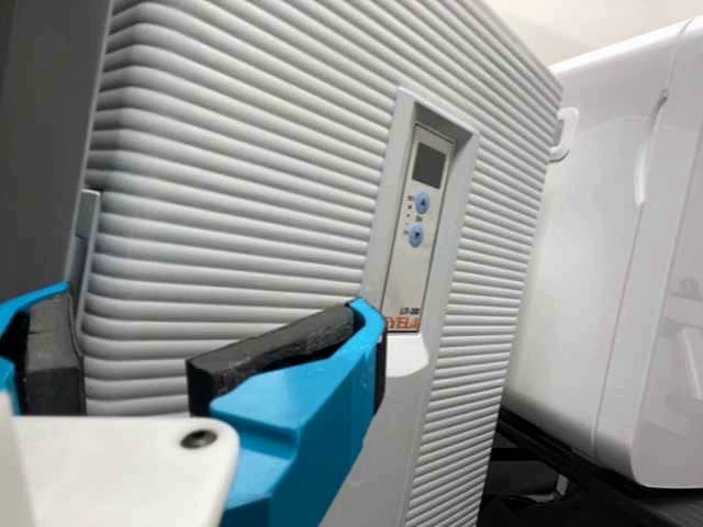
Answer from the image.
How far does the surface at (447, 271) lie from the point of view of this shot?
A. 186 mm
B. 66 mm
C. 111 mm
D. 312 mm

D. 312 mm

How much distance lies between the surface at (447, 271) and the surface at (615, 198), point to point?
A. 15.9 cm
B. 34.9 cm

A. 15.9 cm

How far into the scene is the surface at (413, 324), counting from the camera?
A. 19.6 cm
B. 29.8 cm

B. 29.8 cm

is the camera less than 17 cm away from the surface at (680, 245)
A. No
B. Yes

A. No

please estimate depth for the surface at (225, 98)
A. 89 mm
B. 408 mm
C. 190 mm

C. 190 mm

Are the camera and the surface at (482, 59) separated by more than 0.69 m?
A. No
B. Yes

A. No

